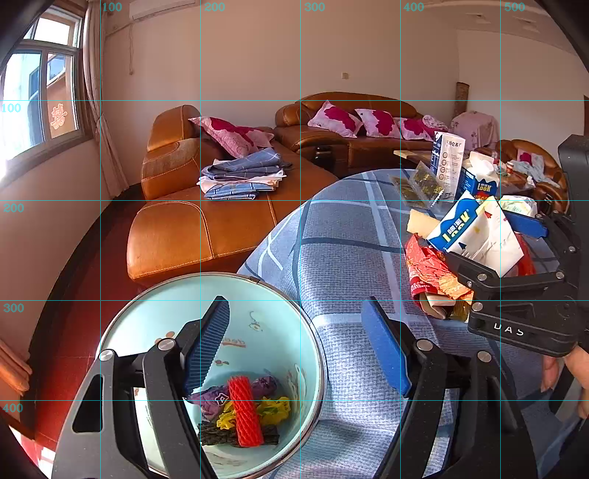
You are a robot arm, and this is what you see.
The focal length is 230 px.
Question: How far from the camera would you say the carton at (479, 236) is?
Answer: Approximately 14.0 cm.

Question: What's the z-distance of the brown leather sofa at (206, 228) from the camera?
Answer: Approximately 77.4 cm.

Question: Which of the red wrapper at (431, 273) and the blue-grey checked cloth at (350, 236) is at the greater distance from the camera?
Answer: The blue-grey checked cloth.

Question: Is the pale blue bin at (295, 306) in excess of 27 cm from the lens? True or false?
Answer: False.

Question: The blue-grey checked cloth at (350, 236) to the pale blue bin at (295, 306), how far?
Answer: Approximately 10.8 cm.

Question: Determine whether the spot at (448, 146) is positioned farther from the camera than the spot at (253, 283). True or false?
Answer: True.

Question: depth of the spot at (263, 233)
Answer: Approximately 78.6 cm.

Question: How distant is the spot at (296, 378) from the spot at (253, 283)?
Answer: Approximately 13.3 cm.

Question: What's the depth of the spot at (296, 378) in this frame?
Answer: Approximately 24.5 cm.

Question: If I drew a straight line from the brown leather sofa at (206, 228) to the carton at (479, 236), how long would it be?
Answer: Approximately 78.8 cm.

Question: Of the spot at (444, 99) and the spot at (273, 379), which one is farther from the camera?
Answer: The spot at (444, 99).

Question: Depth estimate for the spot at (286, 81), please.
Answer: Approximately 209.4 cm.

